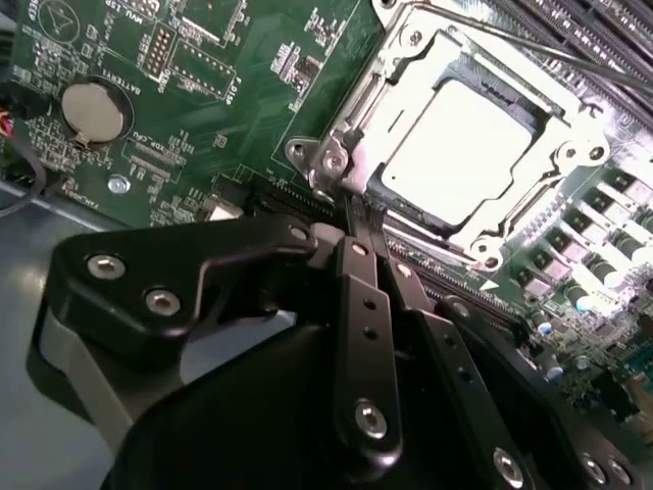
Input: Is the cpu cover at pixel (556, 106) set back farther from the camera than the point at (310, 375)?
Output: Yep
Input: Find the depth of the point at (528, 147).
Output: 140 millimetres
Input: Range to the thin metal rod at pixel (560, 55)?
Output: 127 millimetres
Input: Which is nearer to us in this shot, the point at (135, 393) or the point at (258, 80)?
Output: The point at (135, 393)
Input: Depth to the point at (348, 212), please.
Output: 141 millimetres
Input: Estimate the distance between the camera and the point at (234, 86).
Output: 136 millimetres
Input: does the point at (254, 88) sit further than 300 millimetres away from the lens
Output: Nope
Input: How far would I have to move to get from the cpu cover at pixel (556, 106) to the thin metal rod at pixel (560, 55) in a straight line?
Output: 17 millimetres
